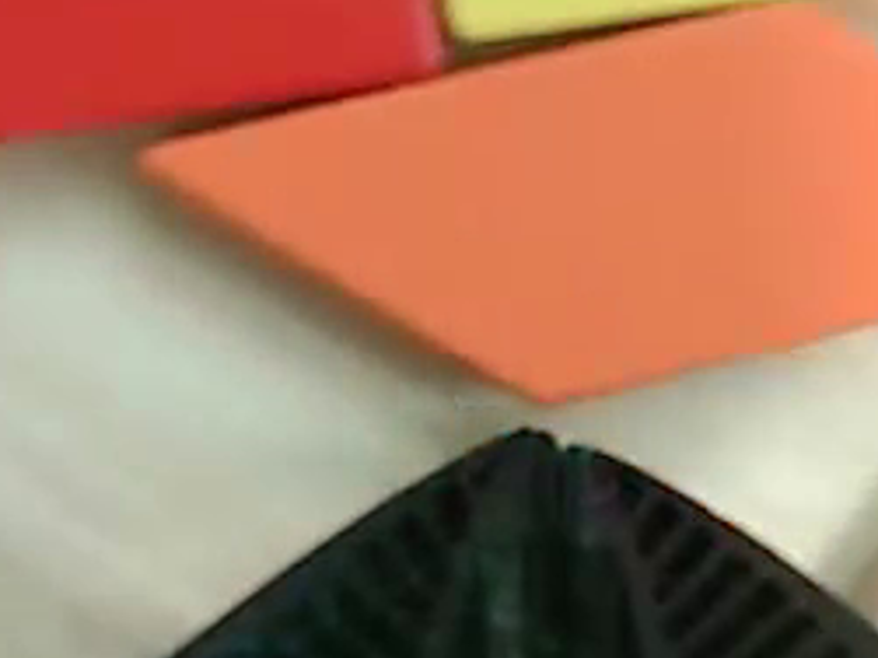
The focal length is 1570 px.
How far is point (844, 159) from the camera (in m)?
0.116
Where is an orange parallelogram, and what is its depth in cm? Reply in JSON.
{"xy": [659, 204], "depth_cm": 11.4}
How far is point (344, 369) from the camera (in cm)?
12.0
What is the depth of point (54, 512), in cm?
11.9
